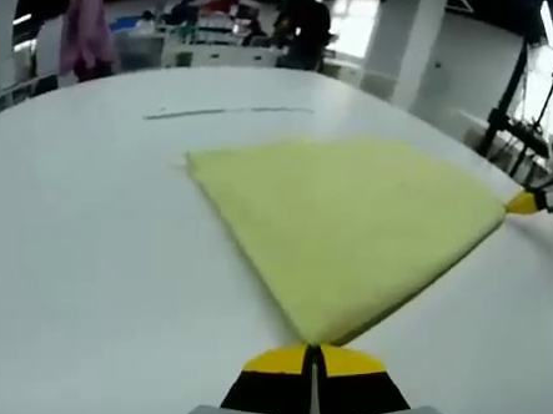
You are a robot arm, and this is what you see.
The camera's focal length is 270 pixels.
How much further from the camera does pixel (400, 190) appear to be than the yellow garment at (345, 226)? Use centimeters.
6.4 cm
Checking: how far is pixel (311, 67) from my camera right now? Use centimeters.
214.3 cm
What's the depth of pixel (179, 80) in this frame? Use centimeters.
61.3 cm
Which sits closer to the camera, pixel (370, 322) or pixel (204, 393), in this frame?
pixel (204, 393)
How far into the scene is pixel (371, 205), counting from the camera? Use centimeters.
22.5 cm
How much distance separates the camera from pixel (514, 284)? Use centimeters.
16.9 cm
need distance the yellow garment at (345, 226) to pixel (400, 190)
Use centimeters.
10.6 cm
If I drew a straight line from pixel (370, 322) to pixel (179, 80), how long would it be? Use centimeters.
70.4 cm
